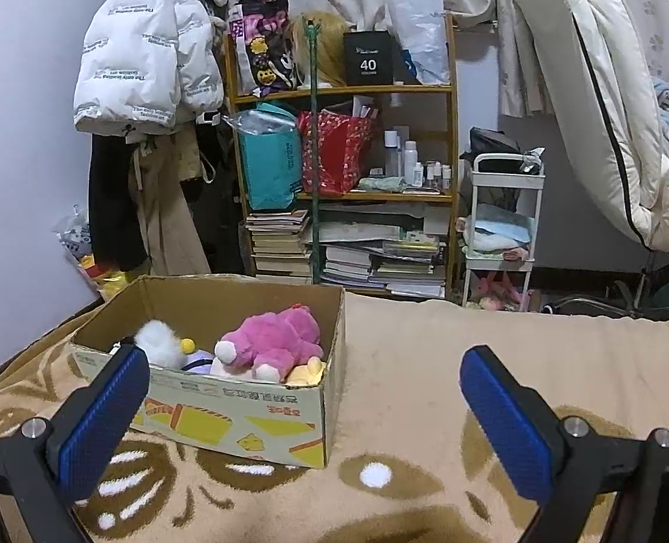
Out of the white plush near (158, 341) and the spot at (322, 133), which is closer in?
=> white plush near (158, 341)
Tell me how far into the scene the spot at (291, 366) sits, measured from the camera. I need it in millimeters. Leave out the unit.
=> 297
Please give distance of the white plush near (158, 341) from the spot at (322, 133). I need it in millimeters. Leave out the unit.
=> 850
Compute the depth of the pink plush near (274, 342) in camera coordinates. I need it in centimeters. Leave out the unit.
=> 29.6
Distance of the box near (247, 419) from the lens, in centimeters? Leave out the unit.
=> 26.8
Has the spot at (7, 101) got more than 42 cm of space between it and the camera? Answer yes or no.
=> Yes
